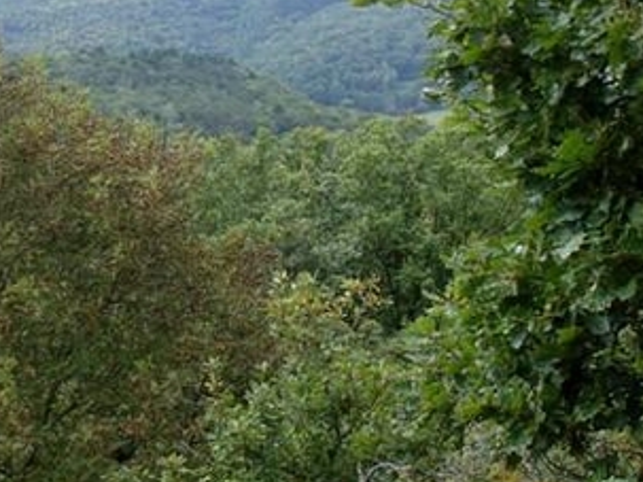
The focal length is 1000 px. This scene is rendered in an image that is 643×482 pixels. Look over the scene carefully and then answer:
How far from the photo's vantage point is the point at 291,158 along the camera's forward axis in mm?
31800

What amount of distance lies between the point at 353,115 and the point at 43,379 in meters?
64.0

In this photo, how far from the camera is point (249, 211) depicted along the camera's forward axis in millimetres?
27364

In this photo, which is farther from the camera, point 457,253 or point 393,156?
point 393,156

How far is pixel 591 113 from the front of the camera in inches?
167

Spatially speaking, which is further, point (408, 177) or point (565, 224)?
point (408, 177)

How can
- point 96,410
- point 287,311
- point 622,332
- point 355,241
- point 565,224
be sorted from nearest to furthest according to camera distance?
point 565,224, point 622,332, point 287,311, point 96,410, point 355,241

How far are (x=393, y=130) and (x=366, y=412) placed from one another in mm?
18702

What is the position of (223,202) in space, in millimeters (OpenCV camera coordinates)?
(-2713, -1058, 27596)

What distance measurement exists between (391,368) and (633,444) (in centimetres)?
415

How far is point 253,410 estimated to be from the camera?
32.7ft

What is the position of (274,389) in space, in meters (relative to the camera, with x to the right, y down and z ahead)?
(-0.49, 1.52, 10.41)

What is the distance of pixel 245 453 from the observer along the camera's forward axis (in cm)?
999

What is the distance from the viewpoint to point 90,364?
14.4 m

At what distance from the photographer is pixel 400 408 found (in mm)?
9625

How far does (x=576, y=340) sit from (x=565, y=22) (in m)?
1.52

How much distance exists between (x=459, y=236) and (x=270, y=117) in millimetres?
50407

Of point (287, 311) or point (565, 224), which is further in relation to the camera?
point (287, 311)

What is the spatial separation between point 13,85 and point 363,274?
1103 centimetres

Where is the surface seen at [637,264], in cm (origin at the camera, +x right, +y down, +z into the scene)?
(134, 9, 445)

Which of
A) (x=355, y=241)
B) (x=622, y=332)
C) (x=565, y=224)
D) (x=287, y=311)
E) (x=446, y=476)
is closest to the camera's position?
(x=565, y=224)

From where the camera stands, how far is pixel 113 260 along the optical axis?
1419 cm

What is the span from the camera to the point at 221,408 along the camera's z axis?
10688mm
